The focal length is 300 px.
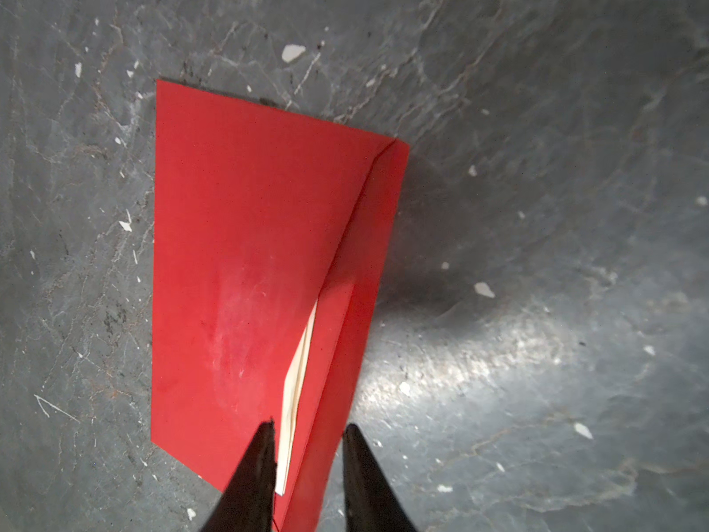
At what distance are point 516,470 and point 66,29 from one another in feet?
0.908

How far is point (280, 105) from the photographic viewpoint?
0.370 feet

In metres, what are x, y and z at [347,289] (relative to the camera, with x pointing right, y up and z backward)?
(-0.004, -0.009, -0.124)

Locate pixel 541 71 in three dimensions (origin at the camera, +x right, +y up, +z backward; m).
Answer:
(0.051, 0.051, -0.093)

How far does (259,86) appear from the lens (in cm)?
11.3

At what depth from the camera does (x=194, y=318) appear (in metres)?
0.153

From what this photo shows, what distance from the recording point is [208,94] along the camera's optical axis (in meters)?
0.118

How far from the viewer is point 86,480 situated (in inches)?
9.98

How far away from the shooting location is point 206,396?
166mm

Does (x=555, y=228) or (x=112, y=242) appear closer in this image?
(x=555, y=228)

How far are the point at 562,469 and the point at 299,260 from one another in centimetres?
12.2

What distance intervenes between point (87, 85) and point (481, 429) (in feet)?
0.778

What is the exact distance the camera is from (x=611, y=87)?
91mm

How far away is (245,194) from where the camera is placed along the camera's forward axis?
126 mm

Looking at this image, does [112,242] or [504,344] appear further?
[112,242]

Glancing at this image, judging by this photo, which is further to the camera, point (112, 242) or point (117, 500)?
point (117, 500)

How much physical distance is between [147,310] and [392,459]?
155 millimetres

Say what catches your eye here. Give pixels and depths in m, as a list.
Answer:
- letter (298,368): 0.141 m
- red envelope (233,221): 0.131 m
